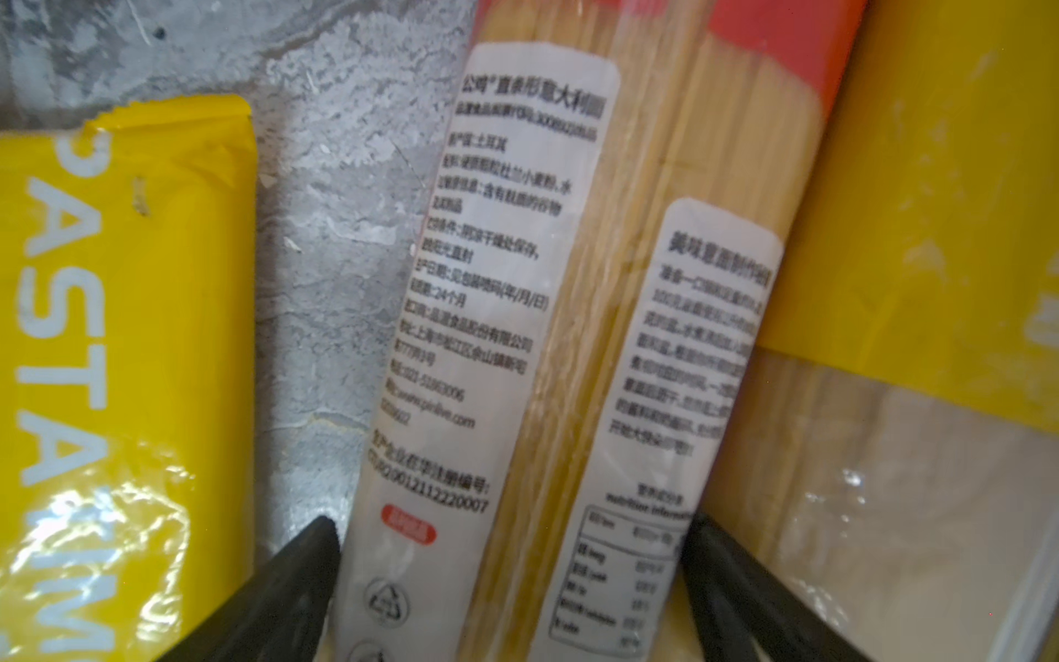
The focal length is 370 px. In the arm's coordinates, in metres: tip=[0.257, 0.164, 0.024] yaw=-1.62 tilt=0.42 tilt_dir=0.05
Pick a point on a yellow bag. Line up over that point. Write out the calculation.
Yellow bag: at (127, 226)
Where the gripper would land: (499, 535)
Offset right in the picture ≈ -0.078 m
Offset up in the picture ≈ 0.070 m
Picture right, in the arm's axes = (cos(yaw), sin(yaw)) = (cos(-1.62), sin(-1.62)) = (-0.049, -0.999)
Picture up, in the arm's axes = (-sin(yaw), cos(yaw)) = (0.999, -0.049)
Move = offset right * picture right + offset up * picture up = -0.078 * (-0.049, -0.999) + 0.070 * (0.999, -0.049) = (0.074, 0.074) m
Target = tip + move = (0.257, 0.164) + (0.074, 0.074) = (0.331, 0.238) m
Distance to move = sqrt(0.074^2 + 0.074^2) = 0.105 m
Lined up before moving (within 0.02 m)? 0.105 >= 0.02, so no
